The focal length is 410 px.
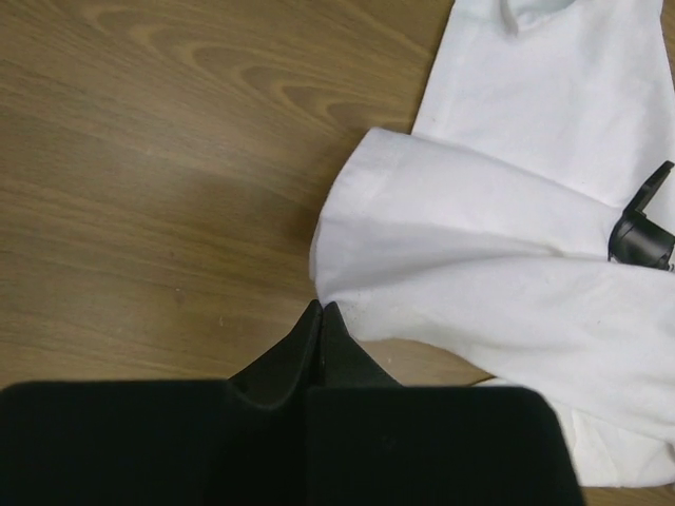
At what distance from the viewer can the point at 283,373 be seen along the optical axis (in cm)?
8.3

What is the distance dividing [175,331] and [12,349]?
0.08 metres

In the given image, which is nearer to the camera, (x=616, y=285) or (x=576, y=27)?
(x=576, y=27)

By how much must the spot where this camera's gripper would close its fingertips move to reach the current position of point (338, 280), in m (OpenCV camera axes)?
(0.005, -0.005, 0.093)

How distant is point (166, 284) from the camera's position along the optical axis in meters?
0.23

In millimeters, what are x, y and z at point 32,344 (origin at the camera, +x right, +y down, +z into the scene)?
(-159, 44, 210)

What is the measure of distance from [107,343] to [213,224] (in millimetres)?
86

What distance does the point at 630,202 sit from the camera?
1.052 feet

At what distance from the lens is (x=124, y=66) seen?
0.20 metres

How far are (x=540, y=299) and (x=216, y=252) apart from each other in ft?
0.71

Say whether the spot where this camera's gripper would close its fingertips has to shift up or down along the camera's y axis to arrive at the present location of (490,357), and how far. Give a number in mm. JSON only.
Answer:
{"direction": "down", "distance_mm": 50}

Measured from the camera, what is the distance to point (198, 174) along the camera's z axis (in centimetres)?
22.3

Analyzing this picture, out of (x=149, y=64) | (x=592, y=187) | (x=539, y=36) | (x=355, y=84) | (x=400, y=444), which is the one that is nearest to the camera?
(x=400, y=444)

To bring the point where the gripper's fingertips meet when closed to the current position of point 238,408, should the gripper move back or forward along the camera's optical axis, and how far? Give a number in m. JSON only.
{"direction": "back", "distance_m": 0.109}

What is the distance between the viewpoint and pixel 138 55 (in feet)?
0.67

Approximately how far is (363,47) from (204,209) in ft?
0.43

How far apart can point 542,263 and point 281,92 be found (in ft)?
0.68

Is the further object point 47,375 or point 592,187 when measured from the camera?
point 592,187

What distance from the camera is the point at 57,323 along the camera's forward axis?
0.698ft

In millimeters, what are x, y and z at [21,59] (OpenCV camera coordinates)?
(-149, -93, 191)

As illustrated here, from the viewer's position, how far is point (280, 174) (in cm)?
23.6

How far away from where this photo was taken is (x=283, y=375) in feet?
0.27

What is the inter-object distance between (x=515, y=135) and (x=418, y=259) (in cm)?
11.2

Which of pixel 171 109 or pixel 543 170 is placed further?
pixel 543 170

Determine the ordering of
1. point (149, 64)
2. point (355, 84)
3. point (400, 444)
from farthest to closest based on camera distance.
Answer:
point (355, 84)
point (149, 64)
point (400, 444)

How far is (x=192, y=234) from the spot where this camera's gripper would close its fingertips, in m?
0.11

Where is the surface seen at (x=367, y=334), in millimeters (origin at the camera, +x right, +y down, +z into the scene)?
(16, 46, 246)
